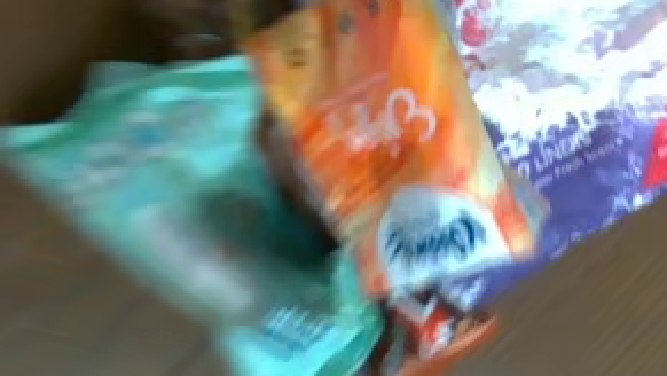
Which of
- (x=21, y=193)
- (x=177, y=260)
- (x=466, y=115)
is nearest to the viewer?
(x=466, y=115)

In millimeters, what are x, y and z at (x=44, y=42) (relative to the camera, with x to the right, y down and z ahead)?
(-85, -43, 238)

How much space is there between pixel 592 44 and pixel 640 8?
0.02 m

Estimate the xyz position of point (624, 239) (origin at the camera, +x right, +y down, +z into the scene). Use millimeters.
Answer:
(117, 20, 284)

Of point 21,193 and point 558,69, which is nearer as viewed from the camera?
point 558,69

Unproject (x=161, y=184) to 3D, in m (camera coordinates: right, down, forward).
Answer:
(-0.044, -0.001, 0.205)

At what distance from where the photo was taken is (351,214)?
7.48 inches

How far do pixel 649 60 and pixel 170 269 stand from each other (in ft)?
0.49

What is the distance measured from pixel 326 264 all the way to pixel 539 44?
87 mm

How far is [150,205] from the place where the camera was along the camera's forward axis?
206mm

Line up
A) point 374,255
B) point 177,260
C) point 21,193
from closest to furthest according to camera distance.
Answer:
point 374,255, point 177,260, point 21,193

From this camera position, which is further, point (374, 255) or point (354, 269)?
point (354, 269)

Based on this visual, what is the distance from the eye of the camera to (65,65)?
0.24 metres

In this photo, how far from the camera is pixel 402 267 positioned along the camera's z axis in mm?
185

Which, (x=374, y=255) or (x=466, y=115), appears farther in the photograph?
(x=374, y=255)

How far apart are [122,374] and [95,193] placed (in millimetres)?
70

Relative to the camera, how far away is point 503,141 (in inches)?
8.17

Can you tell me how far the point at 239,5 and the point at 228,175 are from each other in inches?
1.97

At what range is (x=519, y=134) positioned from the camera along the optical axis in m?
0.21

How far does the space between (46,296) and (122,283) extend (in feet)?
0.07

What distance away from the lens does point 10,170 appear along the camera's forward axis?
0.24m

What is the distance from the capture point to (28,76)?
9.36 inches

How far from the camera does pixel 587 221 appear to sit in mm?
220
